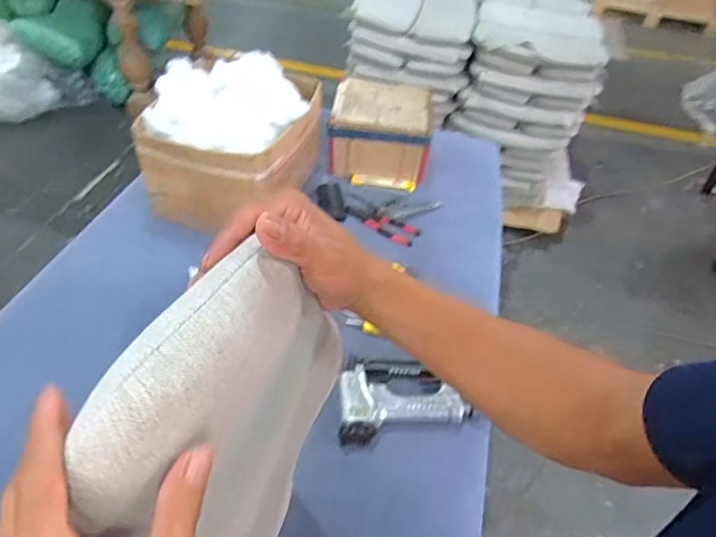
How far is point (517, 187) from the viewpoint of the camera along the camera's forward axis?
2.10 m

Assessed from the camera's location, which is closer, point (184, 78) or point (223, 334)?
point (223, 334)

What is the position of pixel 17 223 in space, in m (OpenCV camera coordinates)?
(-1.365, -0.181, 2.115)

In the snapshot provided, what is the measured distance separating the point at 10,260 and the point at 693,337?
8.762 feet

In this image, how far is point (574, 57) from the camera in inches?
69.35

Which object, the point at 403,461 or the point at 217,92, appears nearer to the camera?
the point at 403,461

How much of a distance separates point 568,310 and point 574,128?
2.158 ft

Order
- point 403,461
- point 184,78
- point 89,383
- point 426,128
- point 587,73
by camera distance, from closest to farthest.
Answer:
point 403,461
point 89,383
point 184,78
point 426,128
point 587,73

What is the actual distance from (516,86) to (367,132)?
1.00 m

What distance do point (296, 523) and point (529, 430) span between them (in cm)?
36.9

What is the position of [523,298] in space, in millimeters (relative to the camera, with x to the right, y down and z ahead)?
(609, 109, 1963)

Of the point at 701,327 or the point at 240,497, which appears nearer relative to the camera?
the point at 240,497

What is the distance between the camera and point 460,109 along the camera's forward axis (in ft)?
6.42

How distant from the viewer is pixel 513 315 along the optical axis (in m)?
1.94

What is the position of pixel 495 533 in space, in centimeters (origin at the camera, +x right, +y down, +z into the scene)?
(34.9, 67.0, 137.4)

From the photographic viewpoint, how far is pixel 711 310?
206.5cm

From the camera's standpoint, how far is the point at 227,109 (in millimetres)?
939

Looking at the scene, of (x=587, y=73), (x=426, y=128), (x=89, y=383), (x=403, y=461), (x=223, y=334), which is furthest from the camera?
(x=587, y=73)

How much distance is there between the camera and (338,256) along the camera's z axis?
343 mm

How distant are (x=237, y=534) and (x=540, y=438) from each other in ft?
0.92

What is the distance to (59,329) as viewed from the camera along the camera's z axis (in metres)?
0.87

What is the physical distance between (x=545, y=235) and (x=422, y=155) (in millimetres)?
1287

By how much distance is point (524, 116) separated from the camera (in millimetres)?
1921
